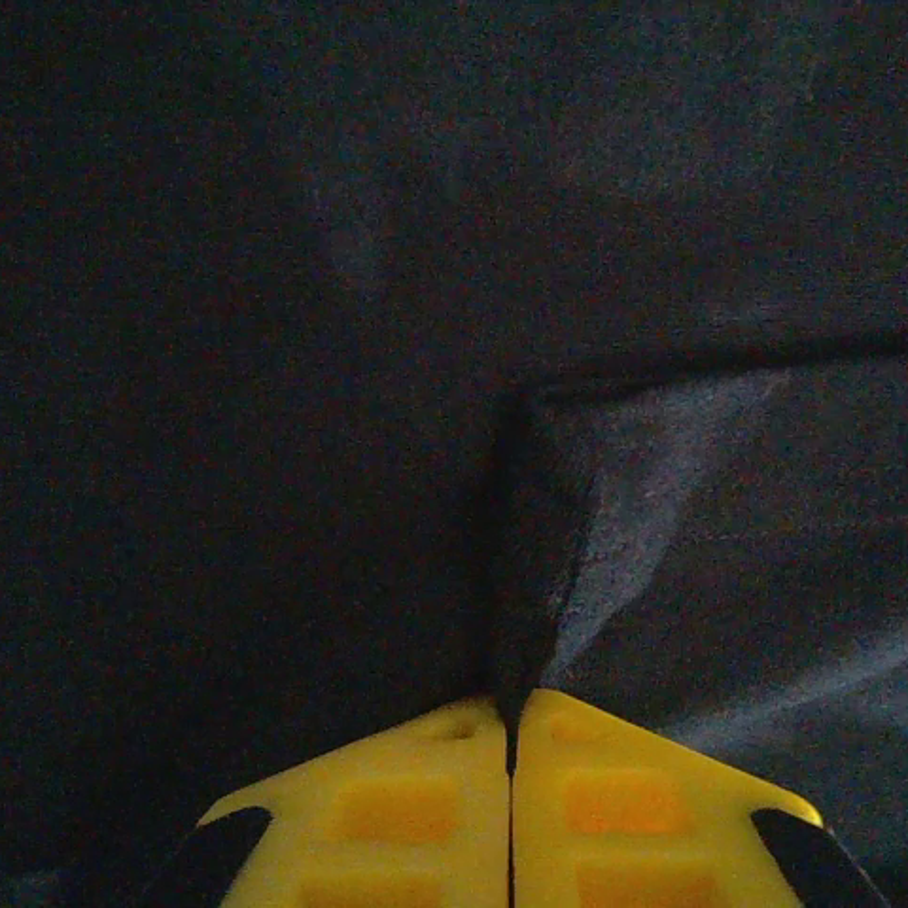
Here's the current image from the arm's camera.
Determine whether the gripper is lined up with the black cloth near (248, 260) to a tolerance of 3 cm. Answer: No
